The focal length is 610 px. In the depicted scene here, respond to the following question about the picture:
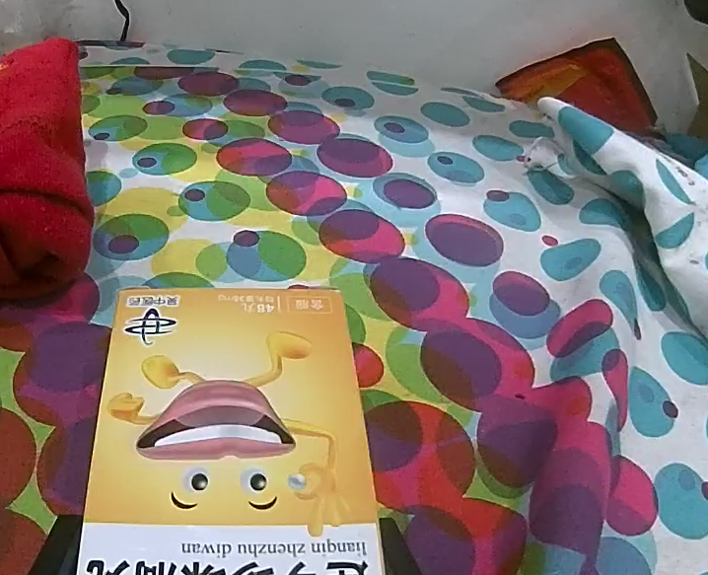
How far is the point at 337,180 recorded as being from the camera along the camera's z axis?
226mm

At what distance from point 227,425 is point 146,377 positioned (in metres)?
0.020

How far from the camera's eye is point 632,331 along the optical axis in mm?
171

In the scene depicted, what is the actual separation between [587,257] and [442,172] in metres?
0.070

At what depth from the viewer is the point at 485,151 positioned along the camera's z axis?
0.265 meters

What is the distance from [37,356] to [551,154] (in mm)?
235

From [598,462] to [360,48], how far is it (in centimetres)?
25.1

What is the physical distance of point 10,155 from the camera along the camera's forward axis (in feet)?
0.453

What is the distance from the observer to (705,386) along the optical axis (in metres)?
0.181

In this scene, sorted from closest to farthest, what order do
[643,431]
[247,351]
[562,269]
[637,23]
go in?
[247,351] < [643,431] < [562,269] < [637,23]

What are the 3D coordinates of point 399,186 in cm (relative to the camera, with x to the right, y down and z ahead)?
(1.8, -3.8, 23.0)

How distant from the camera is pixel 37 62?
6.69 inches

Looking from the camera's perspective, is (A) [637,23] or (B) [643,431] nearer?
(B) [643,431]

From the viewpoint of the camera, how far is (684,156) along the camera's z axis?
0.997ft

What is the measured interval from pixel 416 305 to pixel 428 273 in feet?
0.055

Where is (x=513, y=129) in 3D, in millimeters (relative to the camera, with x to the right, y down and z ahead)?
(81, -79, 289)

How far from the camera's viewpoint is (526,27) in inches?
11.64

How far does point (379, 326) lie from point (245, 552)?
0.093m

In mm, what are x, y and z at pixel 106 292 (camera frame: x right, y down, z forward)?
(-71, 0, 166)

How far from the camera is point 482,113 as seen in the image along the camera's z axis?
0.295m

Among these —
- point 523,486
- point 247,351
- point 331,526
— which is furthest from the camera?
point 523,486

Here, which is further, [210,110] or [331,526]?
[210,110]

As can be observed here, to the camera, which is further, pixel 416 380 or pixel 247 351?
pixel 416 380
